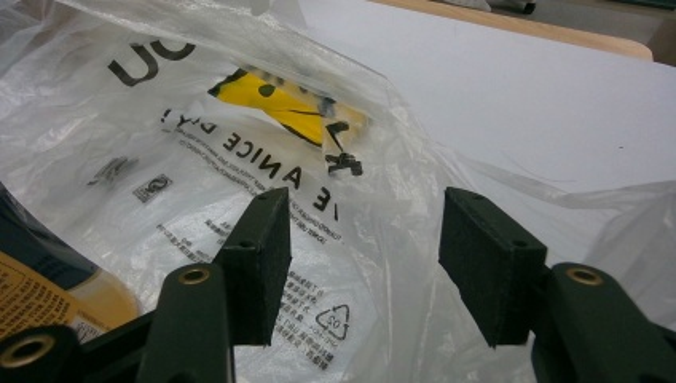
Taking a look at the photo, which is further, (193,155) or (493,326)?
(193,155)

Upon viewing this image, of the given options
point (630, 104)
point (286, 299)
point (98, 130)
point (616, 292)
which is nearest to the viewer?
point (616, 292)

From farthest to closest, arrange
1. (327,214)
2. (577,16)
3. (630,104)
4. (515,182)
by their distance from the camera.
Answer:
1. (577,16)
2. (630,104)
3. (515,182)
4. (327,214)

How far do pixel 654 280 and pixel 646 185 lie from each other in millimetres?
75

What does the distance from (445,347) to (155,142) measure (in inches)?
8.77

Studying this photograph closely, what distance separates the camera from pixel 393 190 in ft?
0.69

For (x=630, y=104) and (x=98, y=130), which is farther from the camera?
(x=630, y=104)

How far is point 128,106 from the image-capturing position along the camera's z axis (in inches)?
10.36

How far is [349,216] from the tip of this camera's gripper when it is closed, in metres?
0.09

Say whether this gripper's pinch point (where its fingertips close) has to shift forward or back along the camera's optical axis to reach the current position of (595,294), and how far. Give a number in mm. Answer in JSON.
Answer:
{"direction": "back", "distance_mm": 50}

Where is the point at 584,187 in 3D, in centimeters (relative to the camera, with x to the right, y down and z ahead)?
(15.9, -0.3, 22.1)

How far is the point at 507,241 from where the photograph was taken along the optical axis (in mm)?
74

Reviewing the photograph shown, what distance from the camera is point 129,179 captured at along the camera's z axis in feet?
0.72

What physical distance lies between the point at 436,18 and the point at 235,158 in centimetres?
29.0

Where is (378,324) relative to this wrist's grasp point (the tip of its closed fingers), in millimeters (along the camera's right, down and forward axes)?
(11, 53, 48)

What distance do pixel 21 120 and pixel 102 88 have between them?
0.06 meters

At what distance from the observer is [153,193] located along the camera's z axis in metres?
0.21

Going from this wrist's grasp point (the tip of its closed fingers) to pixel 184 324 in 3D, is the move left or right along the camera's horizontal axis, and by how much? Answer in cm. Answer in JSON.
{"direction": "left", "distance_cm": 3.3}

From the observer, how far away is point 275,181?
21.9cm

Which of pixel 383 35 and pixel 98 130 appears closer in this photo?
pixel 98 130

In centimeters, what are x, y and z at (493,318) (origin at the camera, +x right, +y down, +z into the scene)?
(3.5, 2.8, 7.8)

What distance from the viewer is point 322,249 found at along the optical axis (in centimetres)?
18.7

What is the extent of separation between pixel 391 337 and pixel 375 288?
0.03m

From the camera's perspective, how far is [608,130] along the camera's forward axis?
0.850 feet

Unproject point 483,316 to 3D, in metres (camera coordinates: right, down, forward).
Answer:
(0.035, 0.029, 0.082)

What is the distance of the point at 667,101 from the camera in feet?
0.93

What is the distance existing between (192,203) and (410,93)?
19.1 cm
